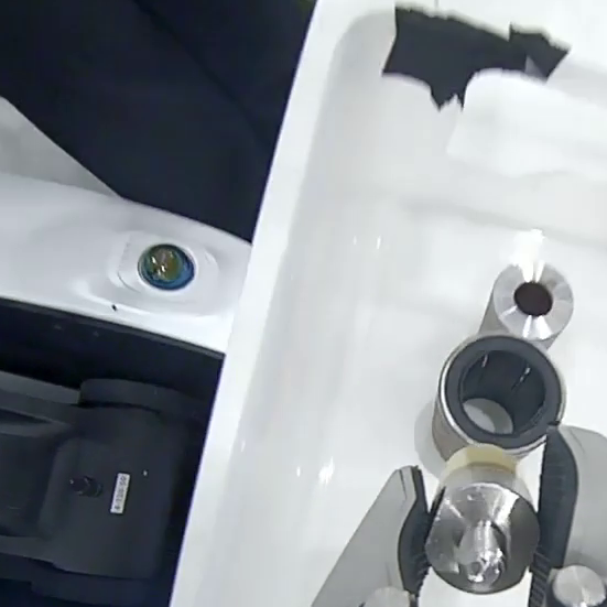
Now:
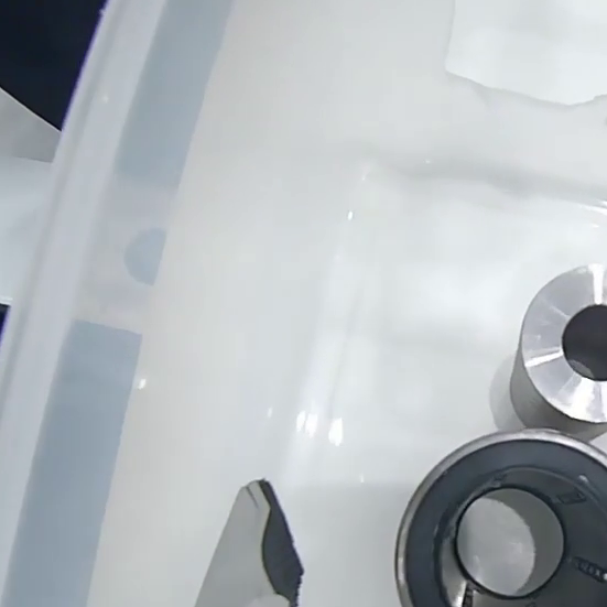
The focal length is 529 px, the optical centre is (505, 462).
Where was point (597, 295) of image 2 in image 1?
[530, 276]
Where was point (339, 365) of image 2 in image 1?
[371, 322]
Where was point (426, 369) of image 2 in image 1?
[426, 326]
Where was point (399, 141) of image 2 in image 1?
[408, 189]
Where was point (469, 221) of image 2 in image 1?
[450, 239]
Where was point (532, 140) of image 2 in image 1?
[490, 193]
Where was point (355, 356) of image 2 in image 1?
[381, 317]
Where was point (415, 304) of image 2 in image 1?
[418, 287]
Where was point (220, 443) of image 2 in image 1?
[307, 361]
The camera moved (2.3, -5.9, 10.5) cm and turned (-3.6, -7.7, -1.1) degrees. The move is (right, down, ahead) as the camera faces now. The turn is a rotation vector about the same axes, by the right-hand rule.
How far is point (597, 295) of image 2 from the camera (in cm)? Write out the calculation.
Same point in image 1: (530, 276)
Lens distortion: small
Corrected for the turn = (530, 276) rotated by (3.6, 7.7, 1.1) degrees = (608, 236)
Parallax in y = 236 - 295 = -59 px
Pixels from centre = 236 - 462 = -226 px
Depth = (focal length * move down - pixels from centre * move ahead) / parallax = (529 * (-5.9) - (-226) * 10.5) / (-59) = (-3121.1 - (-2373)) / (-59) = -748.1 / (-59) = 12.7 cm
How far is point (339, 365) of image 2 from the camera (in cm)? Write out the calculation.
Same point in image 1: (371, 322)
Lens distortion: small
Corrected for the turn = (371, 322) rotated by (3.6, 7.7, 1.1) degrees = (446, 288)
Parallax in x = 446 - 339 = 107 px
Pixels from centre = 446 - 505 = -59 px
Depth = (focal length * move right - pixels from centre * move ahead) / parallax = (529 * 2.3 - (-59) * 10.5) / 107 = (1216.7 - (-619.5)) / 107 = 1836.2 / 107 = 17.2 cm
